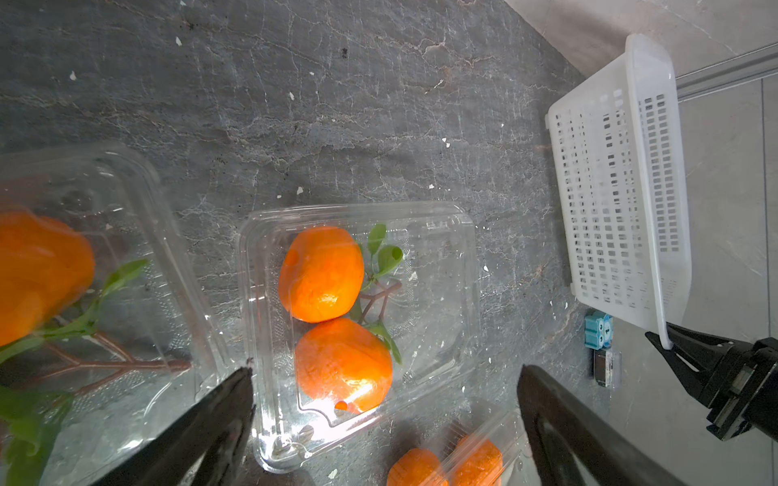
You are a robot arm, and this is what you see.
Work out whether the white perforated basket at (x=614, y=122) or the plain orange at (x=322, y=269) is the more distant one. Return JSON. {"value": "white perforated basket"}
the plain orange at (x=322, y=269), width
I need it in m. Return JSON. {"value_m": 0.053}
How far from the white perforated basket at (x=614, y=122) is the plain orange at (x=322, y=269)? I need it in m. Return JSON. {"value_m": 0.387}
